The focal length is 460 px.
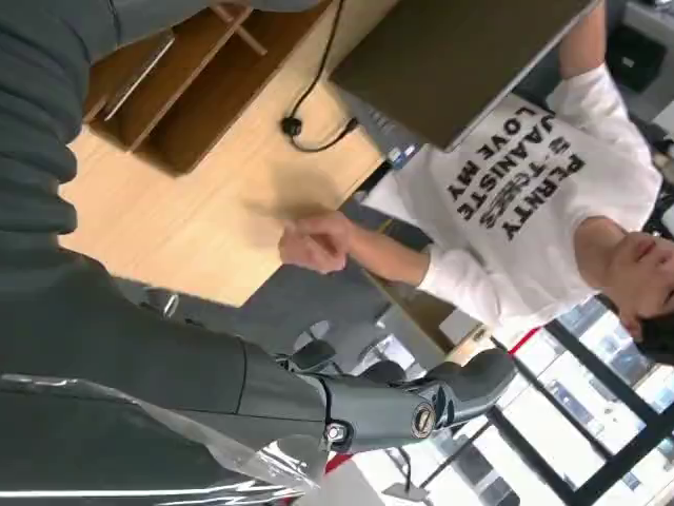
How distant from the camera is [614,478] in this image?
3850 millimetres

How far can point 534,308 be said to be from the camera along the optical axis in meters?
0.840

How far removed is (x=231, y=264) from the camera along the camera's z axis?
63.3cm

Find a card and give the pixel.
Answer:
[138, 72]

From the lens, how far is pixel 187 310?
1923 millimetres

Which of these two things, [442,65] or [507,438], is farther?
[507,438]

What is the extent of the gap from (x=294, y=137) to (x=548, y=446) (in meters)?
4.637

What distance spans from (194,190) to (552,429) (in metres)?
4.657

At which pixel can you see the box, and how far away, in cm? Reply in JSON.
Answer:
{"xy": [206, 102], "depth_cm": 30.7}

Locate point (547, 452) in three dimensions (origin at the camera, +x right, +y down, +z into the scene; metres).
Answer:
(2.012, 1.915, 4.166)

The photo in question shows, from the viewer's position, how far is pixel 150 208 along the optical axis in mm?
488

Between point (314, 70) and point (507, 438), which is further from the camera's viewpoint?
point (507, 438)

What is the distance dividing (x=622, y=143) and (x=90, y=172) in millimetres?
854

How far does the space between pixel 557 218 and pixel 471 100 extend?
58.3 centimetres

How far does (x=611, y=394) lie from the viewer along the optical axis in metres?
4.039

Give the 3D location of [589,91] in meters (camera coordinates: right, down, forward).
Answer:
(0.463, -0.297, 0.795)

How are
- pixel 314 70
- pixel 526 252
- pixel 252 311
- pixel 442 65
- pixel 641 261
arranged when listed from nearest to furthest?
pixel 442 65, pixel 314 70, pixel 641 261, pixel 526 252, pixel 252 311

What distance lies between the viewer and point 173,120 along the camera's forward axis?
317mm

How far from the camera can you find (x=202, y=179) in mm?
503
